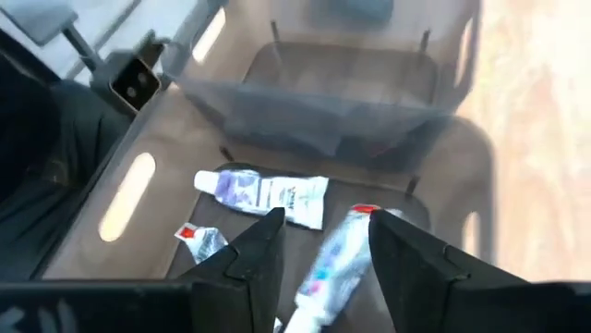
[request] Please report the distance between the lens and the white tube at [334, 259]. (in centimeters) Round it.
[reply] Around 18 cm
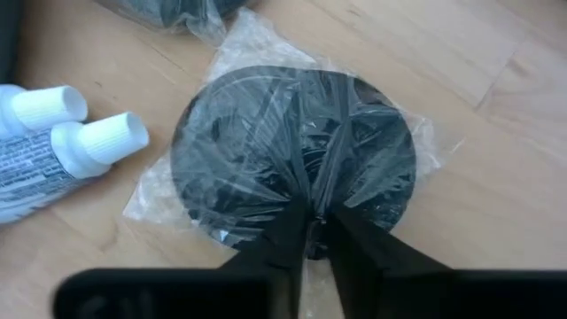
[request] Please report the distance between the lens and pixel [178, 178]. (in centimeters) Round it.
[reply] Around 10 cm
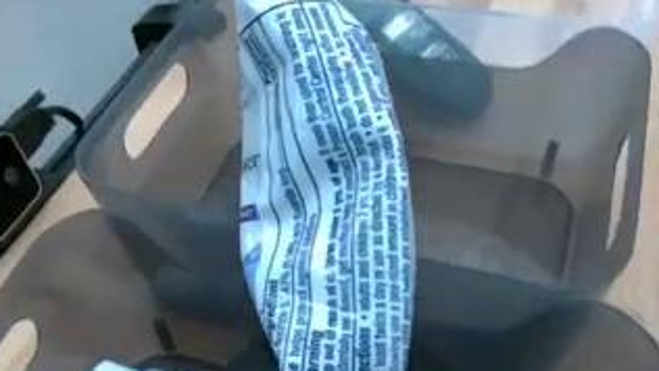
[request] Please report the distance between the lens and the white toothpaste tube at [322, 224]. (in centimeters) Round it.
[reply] Around 10 cm
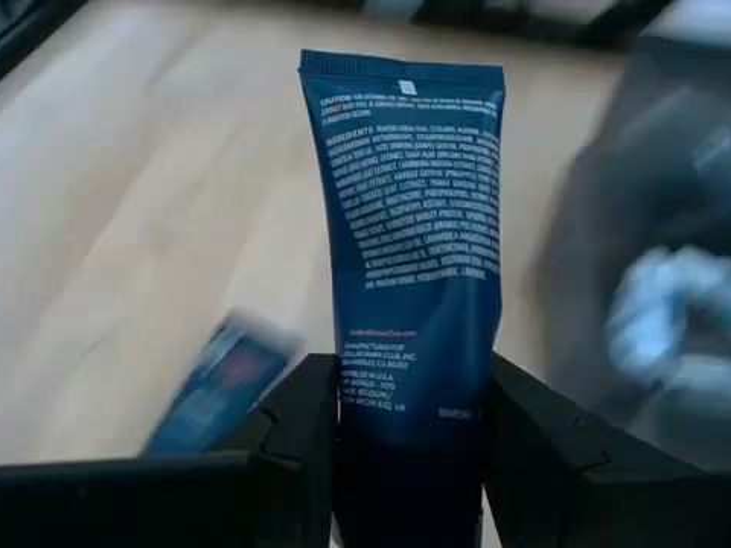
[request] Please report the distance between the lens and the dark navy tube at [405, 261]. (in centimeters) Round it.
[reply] Around 9 cm
